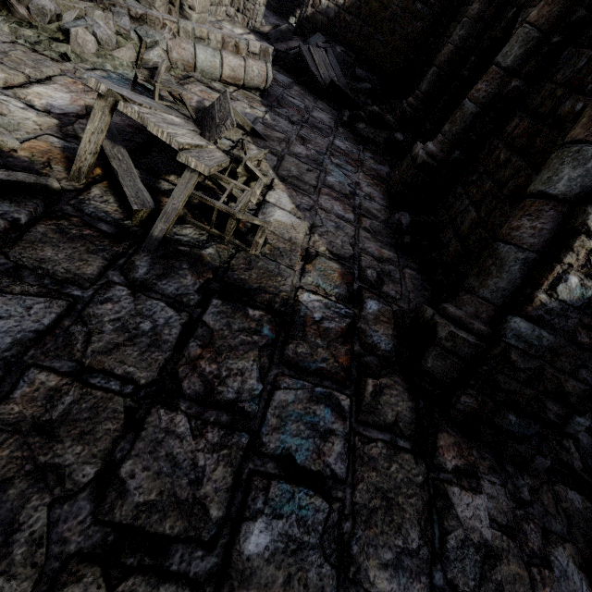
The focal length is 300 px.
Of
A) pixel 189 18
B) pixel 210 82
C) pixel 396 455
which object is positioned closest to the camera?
pixel 396 455

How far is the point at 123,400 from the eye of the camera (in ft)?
7.78

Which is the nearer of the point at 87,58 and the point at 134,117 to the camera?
the point at 134,117

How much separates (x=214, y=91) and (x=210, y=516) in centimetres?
834

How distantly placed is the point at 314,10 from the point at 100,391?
16.5 m

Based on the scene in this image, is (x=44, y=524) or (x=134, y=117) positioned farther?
(x=134, y=117)

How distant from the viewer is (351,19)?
12.5 m

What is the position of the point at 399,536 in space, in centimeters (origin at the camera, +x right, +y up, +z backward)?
(89, -208, -256)

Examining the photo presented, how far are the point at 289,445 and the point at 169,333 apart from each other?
1.54 m

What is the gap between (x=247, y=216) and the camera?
12.1 ft

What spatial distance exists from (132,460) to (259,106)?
8278 mm

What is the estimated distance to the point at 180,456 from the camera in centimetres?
229

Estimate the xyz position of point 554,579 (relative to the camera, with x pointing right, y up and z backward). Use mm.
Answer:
(2520, -2763, -2885)

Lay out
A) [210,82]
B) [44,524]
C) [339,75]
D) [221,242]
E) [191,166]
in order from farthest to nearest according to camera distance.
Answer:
[339,75], [210,82], [221,242], [191,166], [44,524]

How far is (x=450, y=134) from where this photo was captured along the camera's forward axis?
6262 millimetres

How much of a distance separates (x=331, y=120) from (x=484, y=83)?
4868mm

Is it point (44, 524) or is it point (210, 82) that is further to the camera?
point (210, 82)

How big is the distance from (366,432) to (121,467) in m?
2.19

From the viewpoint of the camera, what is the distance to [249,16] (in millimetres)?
12969

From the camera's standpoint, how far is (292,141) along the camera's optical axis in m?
7.19

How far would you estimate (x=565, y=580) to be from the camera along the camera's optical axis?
293 cm

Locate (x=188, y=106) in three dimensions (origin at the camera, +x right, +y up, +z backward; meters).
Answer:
(-1.98, 3.48, -5.45)

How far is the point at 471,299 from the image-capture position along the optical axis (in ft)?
12.2
